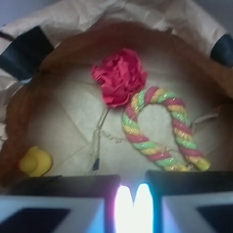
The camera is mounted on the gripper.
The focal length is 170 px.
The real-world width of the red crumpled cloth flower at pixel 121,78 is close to 1.8 inches.
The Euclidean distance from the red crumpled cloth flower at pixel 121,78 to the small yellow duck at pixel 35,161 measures 5.0 inches.
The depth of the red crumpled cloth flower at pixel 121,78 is 6.4 inches.
